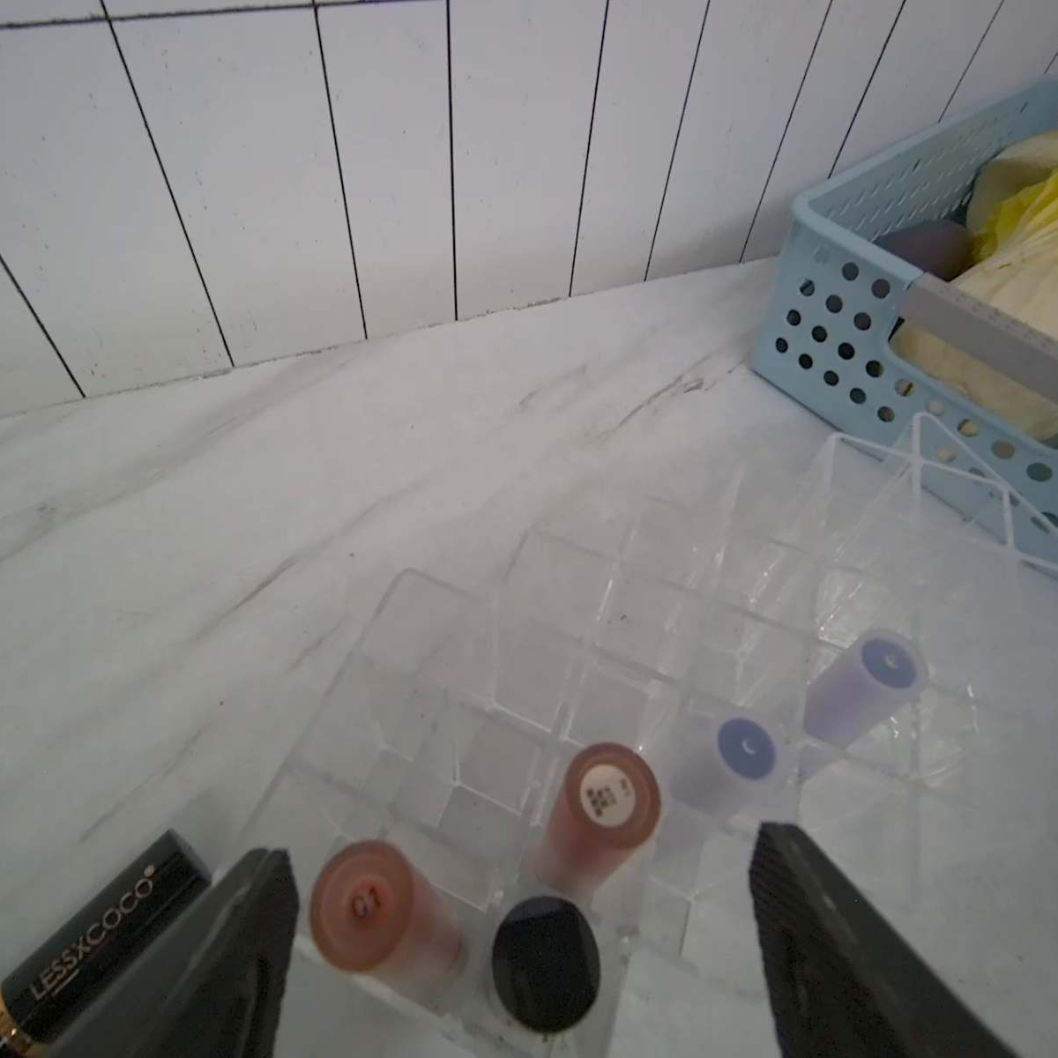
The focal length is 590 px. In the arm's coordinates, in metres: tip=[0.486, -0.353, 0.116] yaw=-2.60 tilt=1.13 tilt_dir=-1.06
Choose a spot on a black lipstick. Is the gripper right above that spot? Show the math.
Black lipstick: at (544, 963)
Going straight down, the gripper lands at: (470, 939)
Gap right in the picture: about 0.011 m
Gap up in the picture: about -0.011 m
Picture right, in the arm's axes = (cos(yaw), sin(yaw)) = (cos(-2.60), sin(-2.60)) = (-0.857, -0.516)
Picture up, in the arm's axes = (-sin(yaw), cos(yaw)) = (0.516, -0.857)
Move = gap right * picture right + gap up * picture up = 0.011 * (-0.857, -0.516) + (-0.011) * (0.516, -0.857) = (-0.015, 0.004) m
Target = tip + move = (0.486, -0.353) + (-0.015, 0.004) = (0.471, -0.349) m
Distance to move = sqrt((-0.015)^2 + 0.004^2) = 0.016 m
Lined up (within 0.02 m)? 0.016 < 0.02, so yes
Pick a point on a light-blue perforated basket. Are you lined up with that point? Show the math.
Light-blue perforated basket: at (830, 339)
Going straight down, the gripper lands at: (470, 939)
Gap right in the picture: about 0.163 m
Gap up in the picture: about 0.217 m
Picture right, in the arm's axes = (cos(yaw), sin(yaw)) = (cos(-2.60), sin(-2.60)) = (-0.857, -0.516)
Picture up, in the arm's axes = (-sin(yaw), cos(yaw)) = (0.516, -0.857)
Move = gap right * picture right + gap up * picture up = 0.163 * (-0.857, -0.516) + 0.217 * (0.516, -0.857) = (-0.028, -0.270) m
Target = tip + move = (0.486, -0.353) + (-0.028, -0.270) = (0.458, -0.623) m
Distance to move = sqrt((-0.028)^2 + (-0.270)^2) = 0.271 m
Lined up (within 0.02 m)? 0.271 >= 0.02, so no
